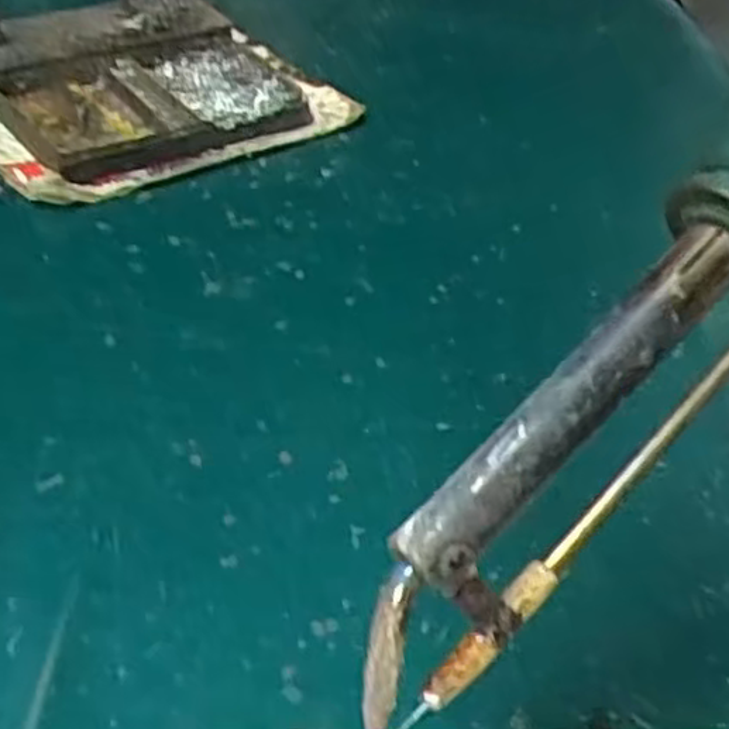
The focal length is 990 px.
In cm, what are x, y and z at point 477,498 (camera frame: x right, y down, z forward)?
(1.9, 2.3, 16.8)

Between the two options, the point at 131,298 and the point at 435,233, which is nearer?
the point at 131,298

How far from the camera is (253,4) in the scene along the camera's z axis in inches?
20.14

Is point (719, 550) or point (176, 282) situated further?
point (176, 282)

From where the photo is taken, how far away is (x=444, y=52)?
18.97 inches

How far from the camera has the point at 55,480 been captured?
0.850ft

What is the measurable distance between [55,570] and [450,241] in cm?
19.1

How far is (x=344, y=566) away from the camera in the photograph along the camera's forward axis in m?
0.246

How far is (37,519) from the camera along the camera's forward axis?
24.9 cm

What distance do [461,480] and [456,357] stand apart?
144 mm

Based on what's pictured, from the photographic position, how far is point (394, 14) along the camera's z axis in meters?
0.509

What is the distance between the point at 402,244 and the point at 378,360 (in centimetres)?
7.0

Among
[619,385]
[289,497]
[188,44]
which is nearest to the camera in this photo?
[619,385]

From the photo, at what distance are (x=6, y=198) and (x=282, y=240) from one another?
0.327 feet

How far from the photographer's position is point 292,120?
16.00 inches

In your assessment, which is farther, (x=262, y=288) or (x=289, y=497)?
(x=262, y=288)

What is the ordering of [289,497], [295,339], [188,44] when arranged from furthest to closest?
[188,44] → [295,339] → [289,497]

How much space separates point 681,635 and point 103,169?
253 millimetres

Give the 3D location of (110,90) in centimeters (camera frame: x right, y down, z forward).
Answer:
(-10.2, -11.0, 40.4)

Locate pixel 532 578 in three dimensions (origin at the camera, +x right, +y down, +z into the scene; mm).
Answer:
(30, 38, 177)

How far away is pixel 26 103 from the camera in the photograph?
387 millimetres

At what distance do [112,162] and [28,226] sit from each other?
40 millimetres

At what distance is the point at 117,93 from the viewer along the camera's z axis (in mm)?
403
